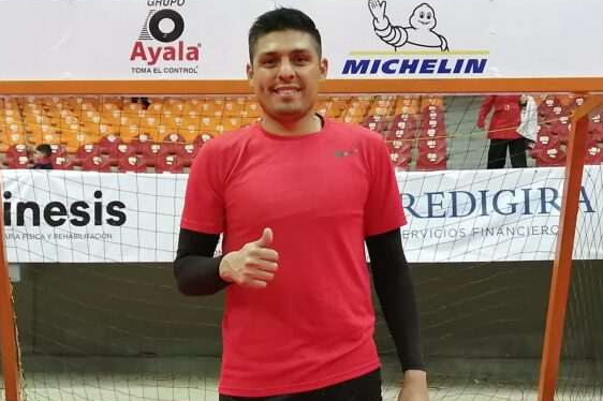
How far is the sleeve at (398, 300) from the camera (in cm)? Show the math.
Endpoints: (381, 233), (414, 370)
Actual span ≈ 33.0 cm
Span in the image = √((414 - 381)² + (370 - 233)²) = 141 px
Focal length ≈ 860 px
Distance from the camera = focal length · actual span / span in the image = 860 · 33.0 / 141 = 201.3 cm
